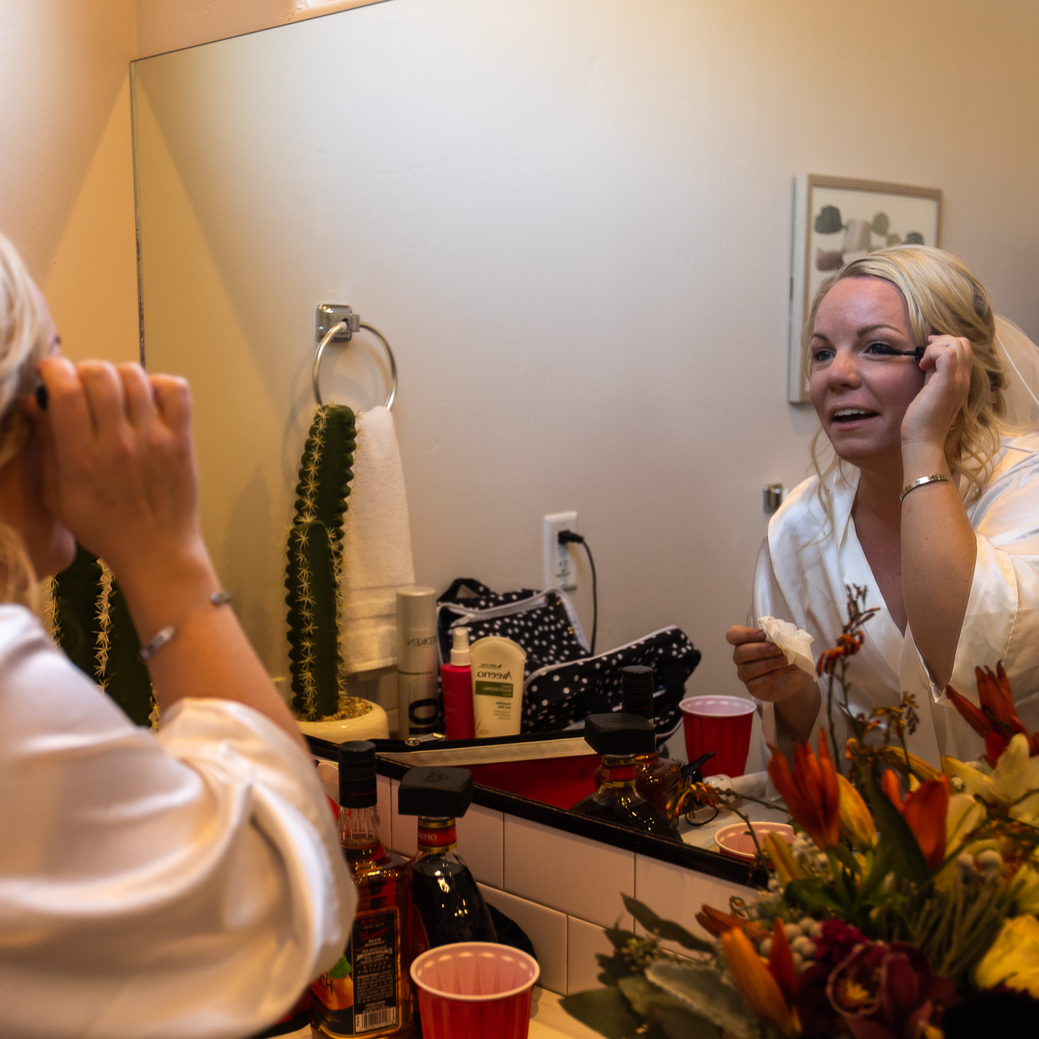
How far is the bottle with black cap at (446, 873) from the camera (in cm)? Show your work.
Endpoints: (426, 766), (454, 942)
Real size ≈ 16.9 cm
Apparent size = √((454 - 426)² + (942 - 766)²) = 178 px
Focal length ≈ 1080 px
Distance = focal length · real size / apparent size = 1080 · 16.9 / 178 = 102.5 cm
